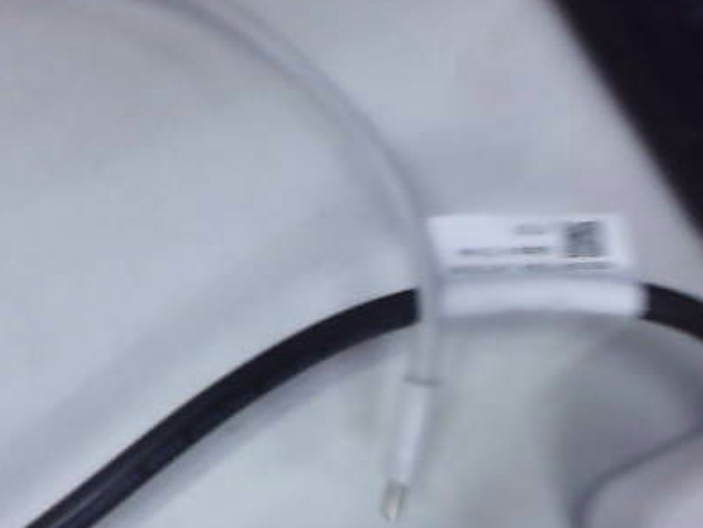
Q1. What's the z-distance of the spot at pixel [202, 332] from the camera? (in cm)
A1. It's roughly 15.6 cm from the lens.

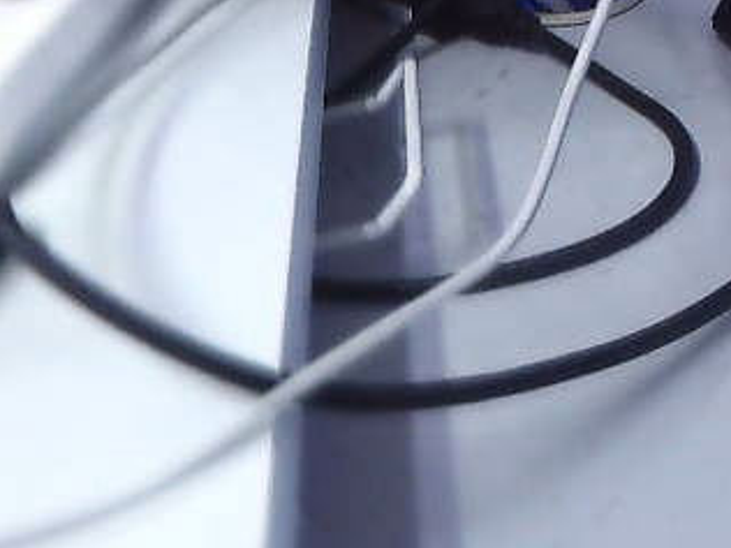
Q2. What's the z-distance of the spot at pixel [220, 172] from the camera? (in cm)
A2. It's roughly 30.8 cm from the lens.

